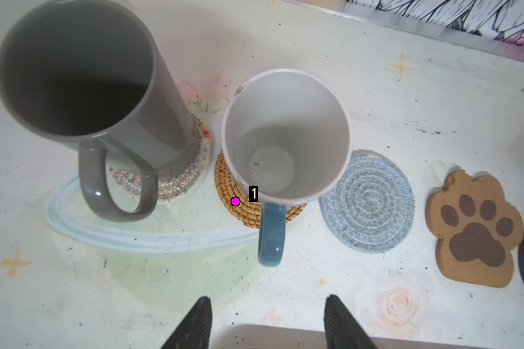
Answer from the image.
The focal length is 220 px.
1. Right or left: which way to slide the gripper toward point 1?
left
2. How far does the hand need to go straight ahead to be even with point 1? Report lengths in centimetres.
13.7cm
